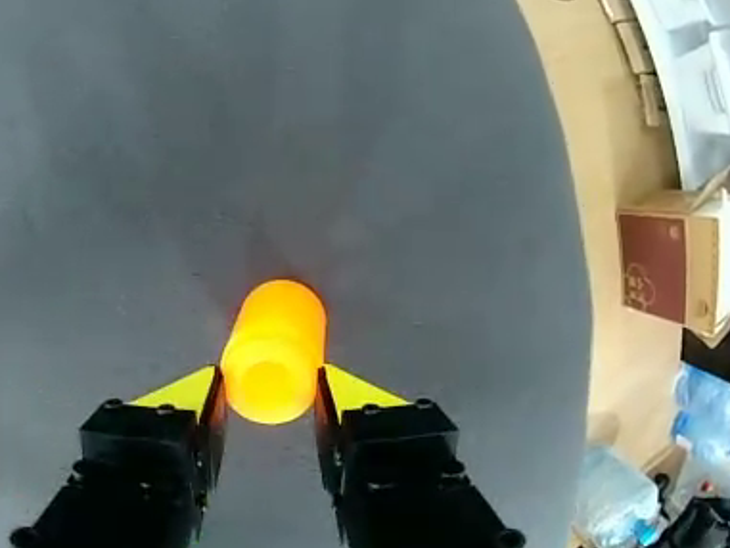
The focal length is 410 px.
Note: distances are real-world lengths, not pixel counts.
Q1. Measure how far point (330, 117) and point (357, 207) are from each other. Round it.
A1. approximately 4 centimetres

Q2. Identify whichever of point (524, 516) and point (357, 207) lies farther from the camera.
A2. point (524, 516)

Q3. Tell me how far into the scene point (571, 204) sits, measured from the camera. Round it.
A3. approximately 17 centimetres

